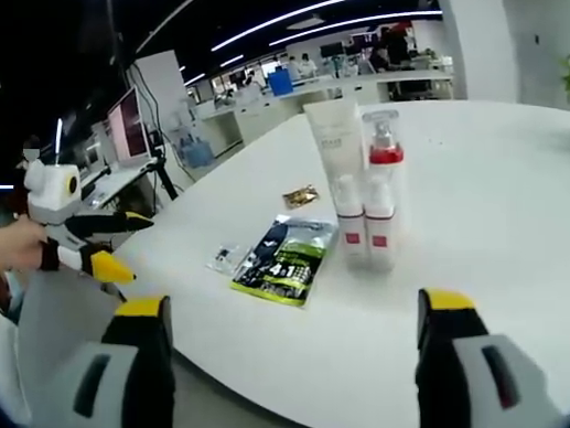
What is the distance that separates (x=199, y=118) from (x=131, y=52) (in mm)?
2246

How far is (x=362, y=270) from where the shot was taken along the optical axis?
0.26 meters

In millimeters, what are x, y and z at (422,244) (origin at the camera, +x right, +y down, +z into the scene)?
(175, 43, 258)

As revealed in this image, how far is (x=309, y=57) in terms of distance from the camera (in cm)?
464.0

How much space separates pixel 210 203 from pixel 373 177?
1.438 ft

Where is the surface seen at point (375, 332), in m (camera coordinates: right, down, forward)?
(0.086, 0.117, 0.192)

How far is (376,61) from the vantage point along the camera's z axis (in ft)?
10.34

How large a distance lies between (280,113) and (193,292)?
8.913 ft

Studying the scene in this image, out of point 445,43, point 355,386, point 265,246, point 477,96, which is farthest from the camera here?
point 445,43

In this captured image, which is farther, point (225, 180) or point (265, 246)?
point (225, 180)

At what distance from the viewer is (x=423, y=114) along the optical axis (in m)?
0.68

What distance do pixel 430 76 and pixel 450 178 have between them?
2.28 m

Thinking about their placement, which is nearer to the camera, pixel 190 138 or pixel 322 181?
pixel 322 181

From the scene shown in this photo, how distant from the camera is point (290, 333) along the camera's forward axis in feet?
0.73

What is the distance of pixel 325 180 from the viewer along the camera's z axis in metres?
0.47

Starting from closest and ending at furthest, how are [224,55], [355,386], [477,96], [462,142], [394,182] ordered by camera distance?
[355,386] < [394,182] < [462,142] < [477,96] < [224,55]

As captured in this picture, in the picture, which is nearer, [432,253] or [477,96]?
[432,253]

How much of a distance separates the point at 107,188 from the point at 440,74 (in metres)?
3.01

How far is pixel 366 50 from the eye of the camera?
3.67 metres

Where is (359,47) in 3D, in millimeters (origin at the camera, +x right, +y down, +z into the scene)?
(1553, -3433, 3729)

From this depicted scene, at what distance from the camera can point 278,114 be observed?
2677mm

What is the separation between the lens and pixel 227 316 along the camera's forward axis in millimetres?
262

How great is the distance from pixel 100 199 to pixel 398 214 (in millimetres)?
703
